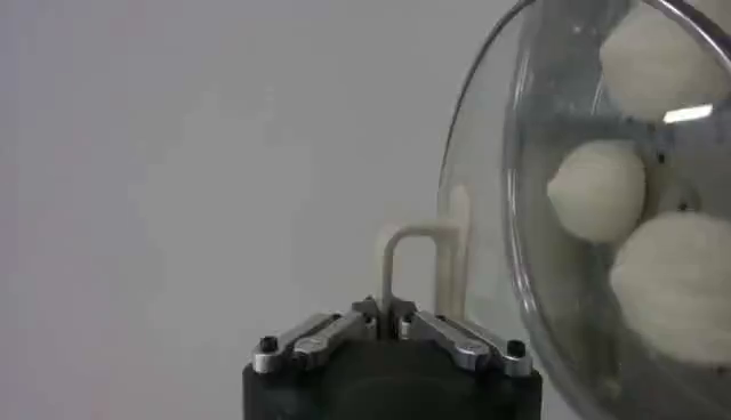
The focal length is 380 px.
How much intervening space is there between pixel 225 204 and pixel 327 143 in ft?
0.548

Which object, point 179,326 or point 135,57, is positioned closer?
point 135,57

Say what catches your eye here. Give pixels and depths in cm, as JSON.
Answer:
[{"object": "cover", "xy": [685, 115], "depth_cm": 21.1}]

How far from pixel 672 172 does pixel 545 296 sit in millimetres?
118

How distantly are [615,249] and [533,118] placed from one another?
121 millimetres

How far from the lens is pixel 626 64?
0.694 ft

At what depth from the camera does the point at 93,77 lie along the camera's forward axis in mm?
503

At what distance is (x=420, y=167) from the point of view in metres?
0.519

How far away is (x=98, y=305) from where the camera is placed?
1.775 ft

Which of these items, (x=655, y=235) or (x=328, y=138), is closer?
(x=655, y=235)

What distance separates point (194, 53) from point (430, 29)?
31.5 cm

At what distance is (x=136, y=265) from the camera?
1.756 ft

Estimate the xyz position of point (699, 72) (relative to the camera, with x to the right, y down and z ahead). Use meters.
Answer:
(0.170, -0.070, 0.190)

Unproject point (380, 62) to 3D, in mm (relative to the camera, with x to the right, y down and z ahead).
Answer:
(24, -199, 504)

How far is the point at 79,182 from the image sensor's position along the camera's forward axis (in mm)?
519

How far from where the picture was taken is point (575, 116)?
0.992 ft

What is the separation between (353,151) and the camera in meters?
0.519

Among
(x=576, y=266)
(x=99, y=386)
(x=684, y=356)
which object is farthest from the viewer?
(x=99, y=386)
